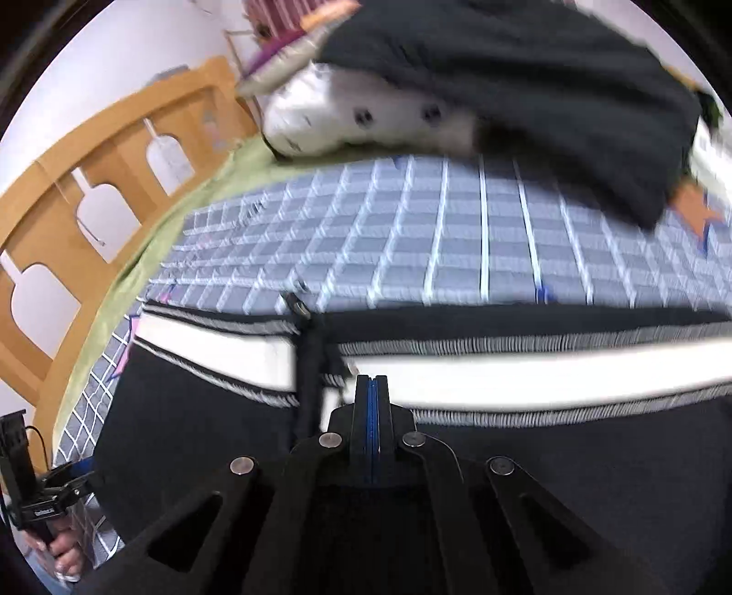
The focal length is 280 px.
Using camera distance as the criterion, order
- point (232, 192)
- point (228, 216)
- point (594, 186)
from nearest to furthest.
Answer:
1. point (594, 186)
2. point (228, 216)
3. point (232, 192)

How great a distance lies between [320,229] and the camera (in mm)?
300

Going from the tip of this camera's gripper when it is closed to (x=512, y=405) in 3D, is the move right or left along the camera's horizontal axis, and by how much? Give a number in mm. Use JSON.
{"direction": "right", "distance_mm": 73}

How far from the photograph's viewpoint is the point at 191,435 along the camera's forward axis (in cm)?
16.3

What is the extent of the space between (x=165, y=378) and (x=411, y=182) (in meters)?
0.324

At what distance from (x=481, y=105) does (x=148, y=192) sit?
73.9 cm

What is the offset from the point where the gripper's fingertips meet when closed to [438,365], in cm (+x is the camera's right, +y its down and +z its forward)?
(3.7, -0.6, 2.7)

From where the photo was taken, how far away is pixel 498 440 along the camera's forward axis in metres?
0.122

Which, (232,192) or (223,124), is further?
(223,124)

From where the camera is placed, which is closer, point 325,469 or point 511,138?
point 325,469

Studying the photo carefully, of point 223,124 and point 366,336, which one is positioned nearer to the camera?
point 366,336

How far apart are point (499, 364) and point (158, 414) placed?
26.5cm

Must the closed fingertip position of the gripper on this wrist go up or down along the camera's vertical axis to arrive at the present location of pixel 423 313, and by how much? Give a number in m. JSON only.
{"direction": "up", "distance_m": 0.036}

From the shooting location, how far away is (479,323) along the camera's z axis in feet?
0.515

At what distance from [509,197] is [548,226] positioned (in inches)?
2.24

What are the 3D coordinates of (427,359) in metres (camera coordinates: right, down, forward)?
(0.032, 0.028, 0.161)

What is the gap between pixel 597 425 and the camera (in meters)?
0.101

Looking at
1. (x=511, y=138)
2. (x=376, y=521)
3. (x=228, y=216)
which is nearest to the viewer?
(x=376, y=521)

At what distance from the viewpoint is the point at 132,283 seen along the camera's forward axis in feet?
1.355

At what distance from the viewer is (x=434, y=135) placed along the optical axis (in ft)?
1.087

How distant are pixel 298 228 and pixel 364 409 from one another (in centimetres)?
26.6

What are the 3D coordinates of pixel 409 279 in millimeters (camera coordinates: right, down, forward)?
(30, -26, 222)

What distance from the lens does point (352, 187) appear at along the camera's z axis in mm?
322

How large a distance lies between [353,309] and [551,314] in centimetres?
14.2

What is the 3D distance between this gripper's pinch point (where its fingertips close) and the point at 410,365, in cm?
4.0

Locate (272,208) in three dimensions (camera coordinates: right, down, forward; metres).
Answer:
(-0.138, -0.146, 0.362)

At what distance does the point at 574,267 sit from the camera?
0.595 ft
